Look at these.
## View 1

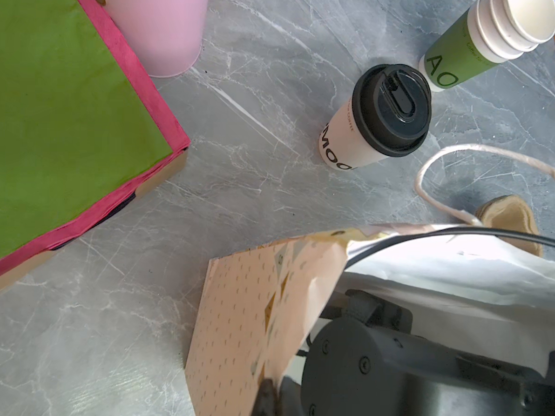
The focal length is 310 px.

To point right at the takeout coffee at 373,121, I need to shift ten centimetres to the right and three centimetres up.
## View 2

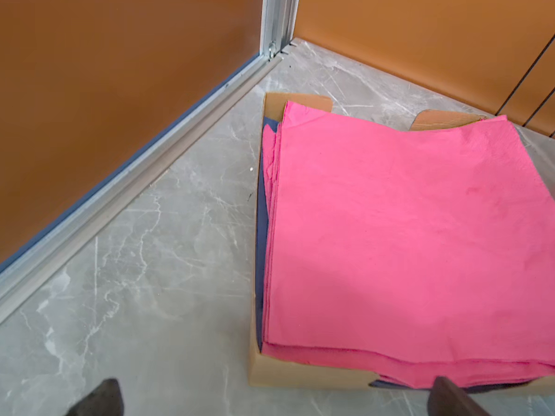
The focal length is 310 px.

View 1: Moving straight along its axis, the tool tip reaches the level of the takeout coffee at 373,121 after twenty-four centimetres.
